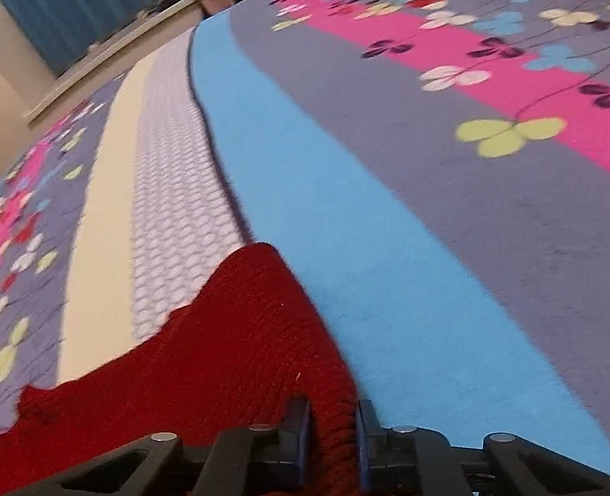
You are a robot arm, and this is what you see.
**If you stretched a string from the spot at column 97, row 49 straight to the spot at column 397, row 462, how long would it be (millimetres)?**
Around 2316 mm

**Range to the spot at column 184, row 346 (millimetres)?**
Around 204 mm

**The spot at column 184, row 414 and the spot at column 80, row 265: which of them is farther from the lens?**
The spot at column 80, row 265

**depth of the spot at column 397, row 462
In millimetres, please.**
Around 83 mm

**Going by depth from the camera, is the spot at column 445, row 109 the nearer one relative to the spot at column 97, row 49?**
Yes

**What distance separates the spot at column 242, row 479 from the camera (millimetres)?**
Around 70 mm

